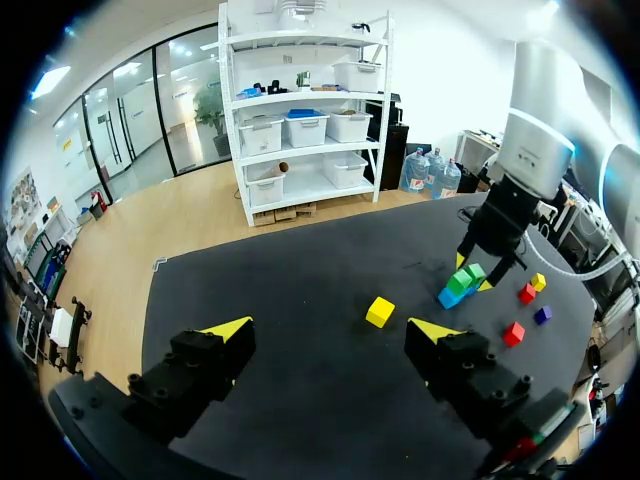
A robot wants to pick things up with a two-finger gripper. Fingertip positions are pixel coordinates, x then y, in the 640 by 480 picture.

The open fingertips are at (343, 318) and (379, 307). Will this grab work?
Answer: No

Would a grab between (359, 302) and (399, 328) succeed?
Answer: Yes

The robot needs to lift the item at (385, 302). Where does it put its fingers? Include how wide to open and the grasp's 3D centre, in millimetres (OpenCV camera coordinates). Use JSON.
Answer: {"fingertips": [[364, 306], [392, 323]], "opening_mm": 52, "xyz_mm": [76, 108, 304]}

